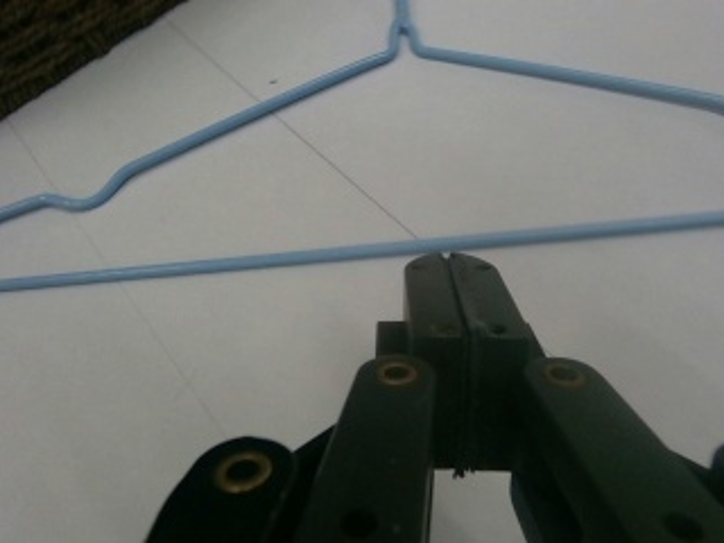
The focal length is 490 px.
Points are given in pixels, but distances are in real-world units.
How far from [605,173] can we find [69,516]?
0.212 meters

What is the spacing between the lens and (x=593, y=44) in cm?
20.2

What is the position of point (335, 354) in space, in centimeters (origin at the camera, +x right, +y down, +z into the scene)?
(-0.8, 2.7, 16.5)

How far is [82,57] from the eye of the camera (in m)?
0.254

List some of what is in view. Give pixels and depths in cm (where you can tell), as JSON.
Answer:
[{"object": "white table sheet", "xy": [93, 431], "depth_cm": 17.0}, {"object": "light blue wire hanger", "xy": [263, 263]}, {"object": "brown woven basket", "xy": [1, 53], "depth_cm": 23.4}]

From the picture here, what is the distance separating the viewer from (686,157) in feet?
0.559

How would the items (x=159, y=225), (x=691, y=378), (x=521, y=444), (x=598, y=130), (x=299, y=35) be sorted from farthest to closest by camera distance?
(x=299, y=35) > (x=159, y=225) > (x=598, y=130) > (x=691, y=378) > (x=521, y=444)

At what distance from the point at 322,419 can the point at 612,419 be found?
4.32 inches

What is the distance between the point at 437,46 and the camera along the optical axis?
0.719 feet

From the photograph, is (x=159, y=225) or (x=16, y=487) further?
(x=159, y=225)

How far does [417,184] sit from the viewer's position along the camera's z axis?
0.617 feet

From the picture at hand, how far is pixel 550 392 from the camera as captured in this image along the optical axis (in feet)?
0.218

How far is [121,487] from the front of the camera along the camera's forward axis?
0.160 metres

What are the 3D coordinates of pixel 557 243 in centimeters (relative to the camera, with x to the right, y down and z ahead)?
(6.8, -1.0, 16.6)

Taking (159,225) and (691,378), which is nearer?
(691,378)

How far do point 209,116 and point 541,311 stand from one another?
0.167 m

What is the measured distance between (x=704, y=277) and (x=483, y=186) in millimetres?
80

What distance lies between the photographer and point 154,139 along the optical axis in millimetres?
227
